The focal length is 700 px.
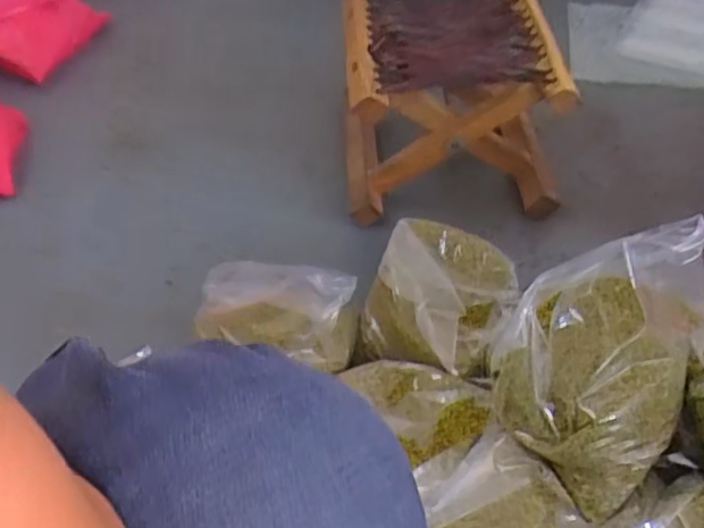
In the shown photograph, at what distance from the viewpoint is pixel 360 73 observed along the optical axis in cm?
80.5

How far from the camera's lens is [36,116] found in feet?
3.48

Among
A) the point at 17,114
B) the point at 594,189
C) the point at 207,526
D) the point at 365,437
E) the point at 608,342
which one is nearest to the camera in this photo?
the point at 207,526

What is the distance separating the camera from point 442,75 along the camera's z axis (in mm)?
804

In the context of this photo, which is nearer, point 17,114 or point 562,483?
point 562,483

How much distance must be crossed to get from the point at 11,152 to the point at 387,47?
561 millimetres

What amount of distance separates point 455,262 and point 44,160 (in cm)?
63.1

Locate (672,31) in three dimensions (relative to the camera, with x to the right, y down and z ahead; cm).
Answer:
(50.4, -36.5, 114.0)

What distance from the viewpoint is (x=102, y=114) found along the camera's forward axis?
1.03 meters

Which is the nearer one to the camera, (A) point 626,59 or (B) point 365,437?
(B) point 365,437

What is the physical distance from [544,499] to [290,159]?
0.56 m

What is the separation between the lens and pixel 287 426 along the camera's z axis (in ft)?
0.71

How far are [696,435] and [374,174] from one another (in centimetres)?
46.3

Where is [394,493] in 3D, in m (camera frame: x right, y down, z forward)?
(0.014, 0.075, 0.227)

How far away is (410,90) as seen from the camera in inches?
32.34

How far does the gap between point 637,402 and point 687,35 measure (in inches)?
32.48

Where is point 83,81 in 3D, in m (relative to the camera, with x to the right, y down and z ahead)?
(-0.407, -0.276, 1.062)

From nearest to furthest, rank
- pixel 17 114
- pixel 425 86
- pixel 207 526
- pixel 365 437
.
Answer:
1. pixel 207 526
2. pixel 365 437
3. pixel 425 86
4. pixel 17 114

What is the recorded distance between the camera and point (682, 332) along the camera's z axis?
1.832 feet

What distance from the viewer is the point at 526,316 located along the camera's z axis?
1.688 feet

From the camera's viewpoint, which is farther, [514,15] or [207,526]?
[514,15]

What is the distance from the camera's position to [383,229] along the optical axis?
877mm

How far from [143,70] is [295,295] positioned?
1.793 ft
